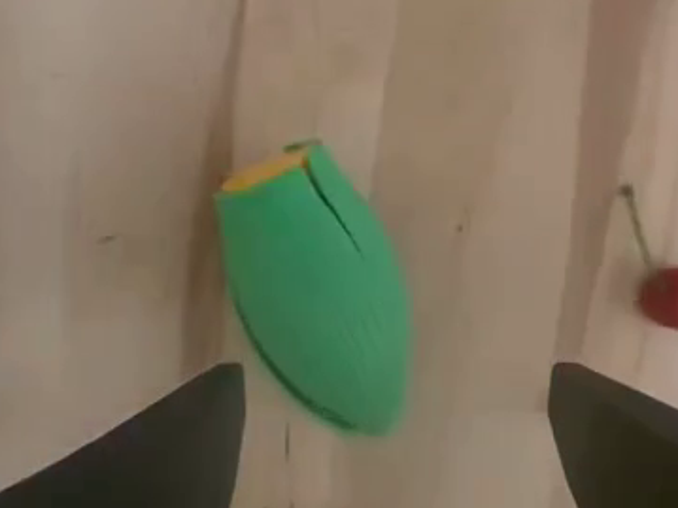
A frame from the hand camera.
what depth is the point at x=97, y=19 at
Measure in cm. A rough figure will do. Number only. 18
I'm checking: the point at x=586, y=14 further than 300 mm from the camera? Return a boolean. false
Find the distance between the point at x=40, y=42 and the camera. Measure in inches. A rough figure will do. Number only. 7
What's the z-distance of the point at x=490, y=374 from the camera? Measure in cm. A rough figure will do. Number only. 22
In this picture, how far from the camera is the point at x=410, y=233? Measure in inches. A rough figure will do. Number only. 8
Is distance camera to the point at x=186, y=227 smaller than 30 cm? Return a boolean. true
